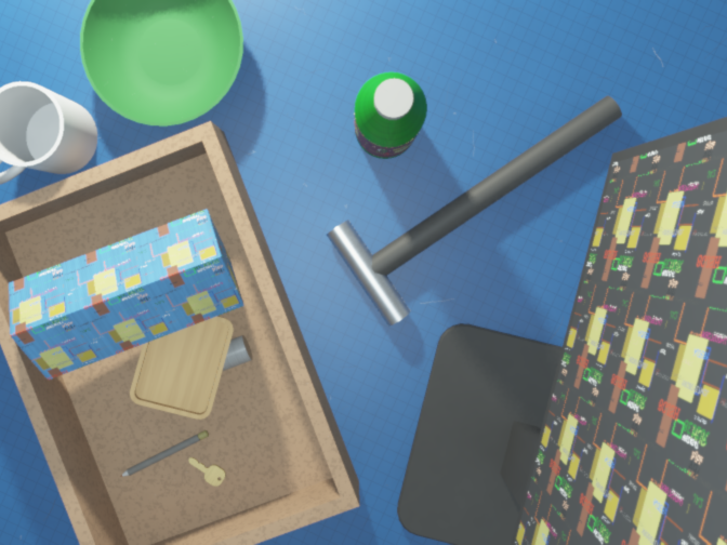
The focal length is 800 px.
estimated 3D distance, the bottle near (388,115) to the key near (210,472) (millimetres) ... 412
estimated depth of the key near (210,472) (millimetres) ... 806
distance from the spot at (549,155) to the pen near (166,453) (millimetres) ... 481
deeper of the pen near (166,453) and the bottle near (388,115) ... pen
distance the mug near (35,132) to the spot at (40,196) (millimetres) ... 104
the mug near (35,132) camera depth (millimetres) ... 792
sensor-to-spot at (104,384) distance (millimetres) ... 805
